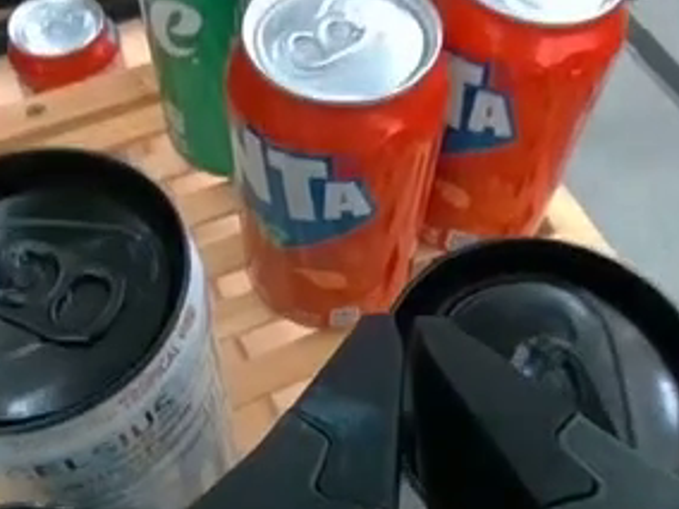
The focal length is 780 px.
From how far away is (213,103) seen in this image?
285 millimetres

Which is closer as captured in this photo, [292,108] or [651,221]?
[292,108]

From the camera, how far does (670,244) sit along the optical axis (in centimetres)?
157.1

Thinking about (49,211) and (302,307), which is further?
(302,307)

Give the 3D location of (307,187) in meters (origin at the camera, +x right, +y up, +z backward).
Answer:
(-0.009, 0.019, -0.217)

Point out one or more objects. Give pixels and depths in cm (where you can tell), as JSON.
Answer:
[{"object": "dark-topped can", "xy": [558, 362]}, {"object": "dark lid", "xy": [41, 316], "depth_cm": 12.5}]

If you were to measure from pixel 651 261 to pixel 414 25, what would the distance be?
4.802ft

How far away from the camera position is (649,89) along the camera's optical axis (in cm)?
180.2

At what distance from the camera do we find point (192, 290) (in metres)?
0.131

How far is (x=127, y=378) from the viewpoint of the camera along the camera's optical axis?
12.0 cm

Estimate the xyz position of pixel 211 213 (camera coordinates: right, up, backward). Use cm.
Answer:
(-5.3, 1.7, -32.2)

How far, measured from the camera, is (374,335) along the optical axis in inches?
3.81

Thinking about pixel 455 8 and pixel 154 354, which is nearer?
pixel 154 354

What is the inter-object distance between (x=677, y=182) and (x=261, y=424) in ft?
5.203

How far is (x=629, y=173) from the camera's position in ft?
5.471

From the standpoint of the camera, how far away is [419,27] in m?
0.212

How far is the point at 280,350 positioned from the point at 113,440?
167 mm

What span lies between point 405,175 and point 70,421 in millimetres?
129
